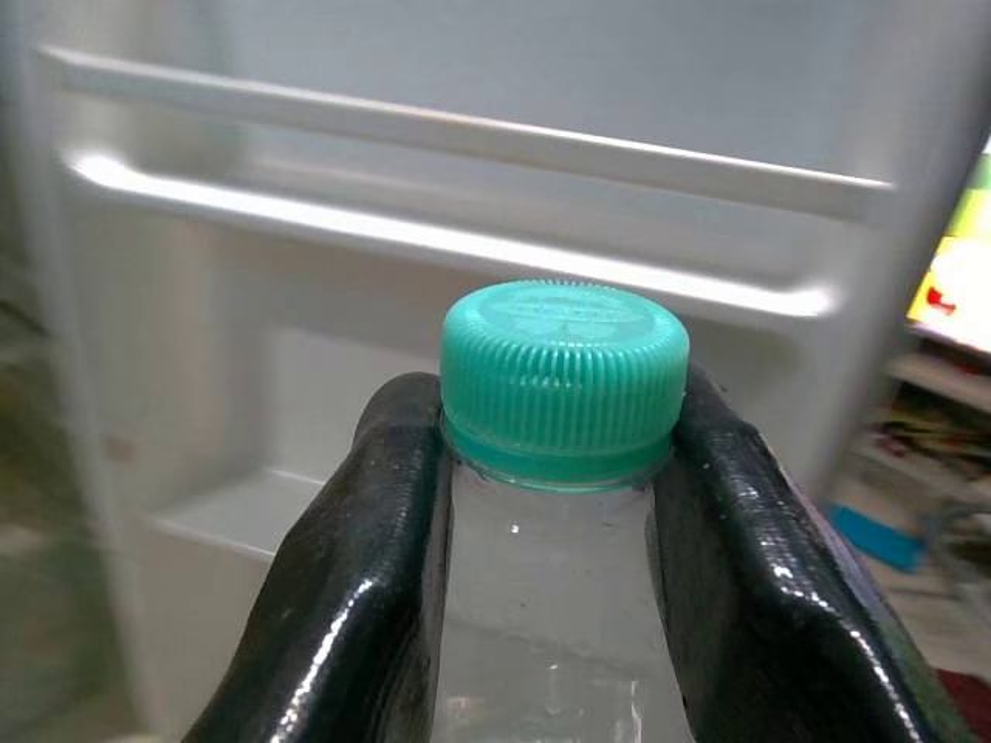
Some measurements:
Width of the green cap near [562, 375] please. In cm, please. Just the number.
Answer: 2.9
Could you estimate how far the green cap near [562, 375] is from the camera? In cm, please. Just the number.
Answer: 6.7
